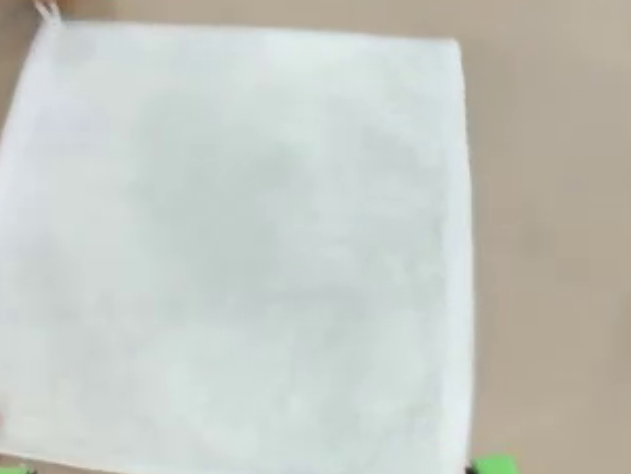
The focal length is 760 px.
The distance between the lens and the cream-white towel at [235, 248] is 50 cm.
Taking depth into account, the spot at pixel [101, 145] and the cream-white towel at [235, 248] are 13 cm apart.
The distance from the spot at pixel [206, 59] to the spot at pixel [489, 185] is 23 cm.
